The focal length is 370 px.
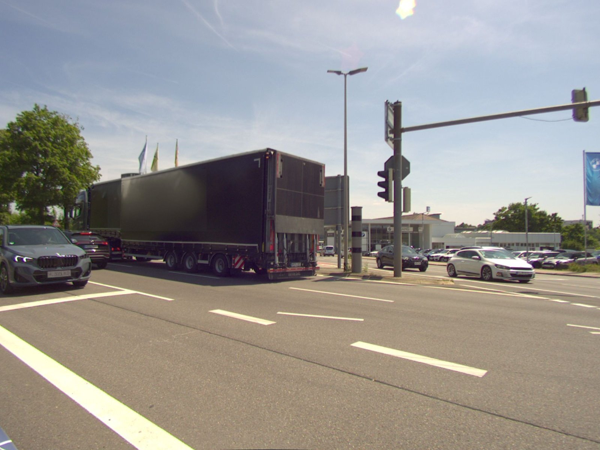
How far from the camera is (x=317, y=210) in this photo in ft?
37.9

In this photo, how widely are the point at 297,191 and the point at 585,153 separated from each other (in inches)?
1009

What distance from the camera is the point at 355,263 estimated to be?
14.5 metres

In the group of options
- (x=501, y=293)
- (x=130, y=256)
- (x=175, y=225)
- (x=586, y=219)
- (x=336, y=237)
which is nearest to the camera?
(x=501, y=293)

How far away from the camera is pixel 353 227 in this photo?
1454cm

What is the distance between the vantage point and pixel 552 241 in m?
84.1

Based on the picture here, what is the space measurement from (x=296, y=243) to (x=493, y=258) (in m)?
9.85

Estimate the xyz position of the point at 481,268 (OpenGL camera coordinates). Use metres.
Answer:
(7.67, -1.79, -16.60)

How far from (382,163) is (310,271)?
16.5ft

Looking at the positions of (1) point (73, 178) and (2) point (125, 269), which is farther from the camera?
(1) point (73, 178)

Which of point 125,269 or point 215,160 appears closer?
point 215,160

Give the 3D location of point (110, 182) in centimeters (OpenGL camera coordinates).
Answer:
(-963, 210, -1827)

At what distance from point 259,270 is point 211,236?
7.15ft

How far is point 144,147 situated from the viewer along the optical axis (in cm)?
3810

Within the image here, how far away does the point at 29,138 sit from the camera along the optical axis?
138 feet

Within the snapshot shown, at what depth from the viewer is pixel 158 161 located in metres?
40.8

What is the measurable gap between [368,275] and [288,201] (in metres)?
4.88

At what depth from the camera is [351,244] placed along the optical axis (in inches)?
573

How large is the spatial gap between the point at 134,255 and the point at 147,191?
2.90 m

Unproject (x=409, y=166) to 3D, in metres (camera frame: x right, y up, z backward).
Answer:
(3.94, 2.06, -13.94)

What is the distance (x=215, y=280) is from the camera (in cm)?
1173

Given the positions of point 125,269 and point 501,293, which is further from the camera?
point 125,269

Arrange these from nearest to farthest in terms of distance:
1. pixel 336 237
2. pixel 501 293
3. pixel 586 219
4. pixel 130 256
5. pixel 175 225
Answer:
1. pixel 501 293
2. pixel 336 237
3. pixel 175 225
4. pixel 130 256
5. pixel 586 219
